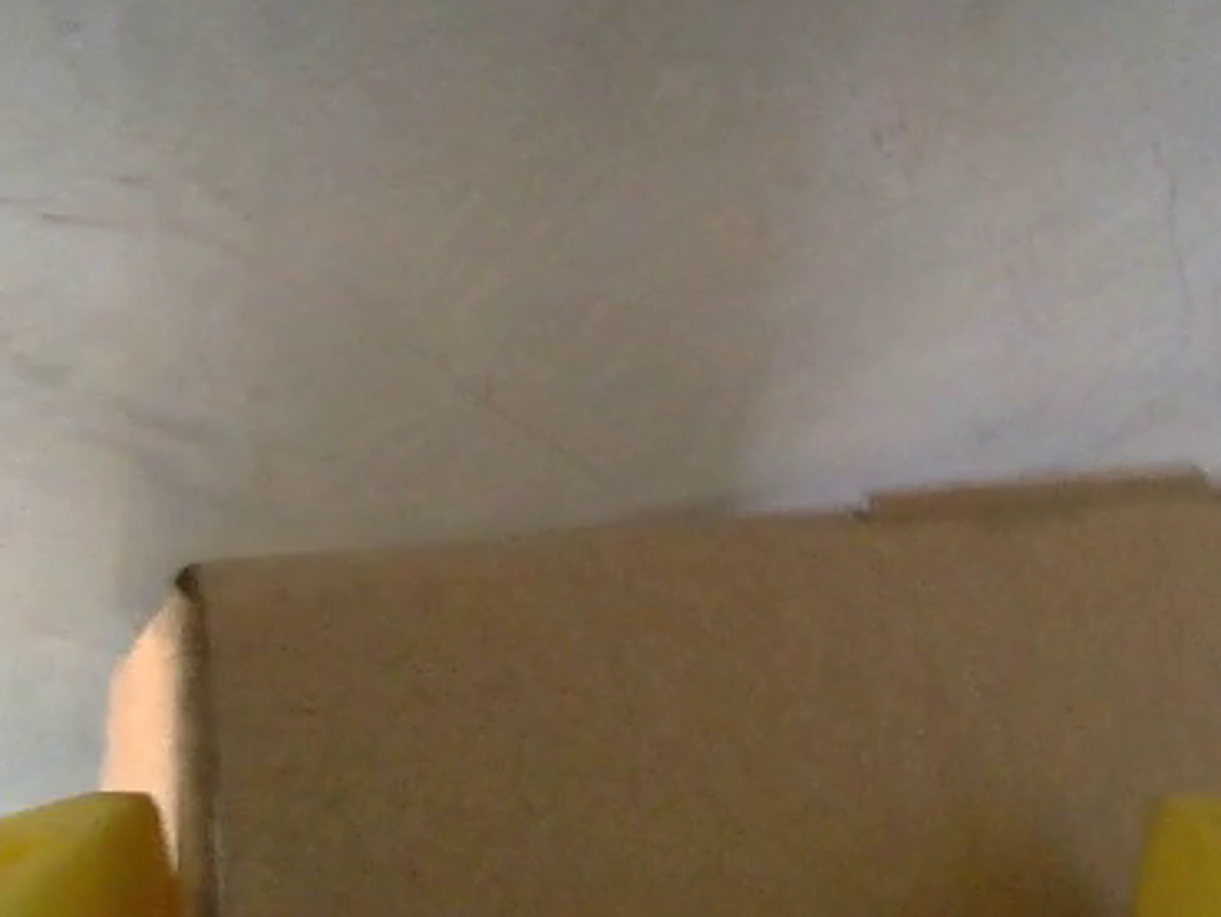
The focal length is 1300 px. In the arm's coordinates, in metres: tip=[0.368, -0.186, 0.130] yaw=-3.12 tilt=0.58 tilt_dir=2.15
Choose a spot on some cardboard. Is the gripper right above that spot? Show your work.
Cardboard: pixel (717, 839)
Spot straight below the gripper: (655, 864)
Gap right in the image ~ 0.004 m
Gap up in the image ~ 0.004 m
Image right, in the arm's axes = (cos(yaw), sin(yaw)) = (cos(-3.12), sin(-3.12)) = (-1.000, -0.022)
Image up, in the arm's axes = (-sin(yaw), cos(yaw)) = (0.022, -1.000)
Move = gap right * image right + gap up * image up = 0.004 * (-1.000, -0.022) + 0.004 * (0.022, -1.000) = (-0.004, -0.004) m
Goal = tip + move = (0.368, -0.186) + (-0.004, -0.004) = (0.364, -0.190) m
Length of the move = sqrt((-0.004)**2 + (-0.004)**2) = 0.006 m
Lined up (within 0.02 m)? 0.006 < 0.02, so yes
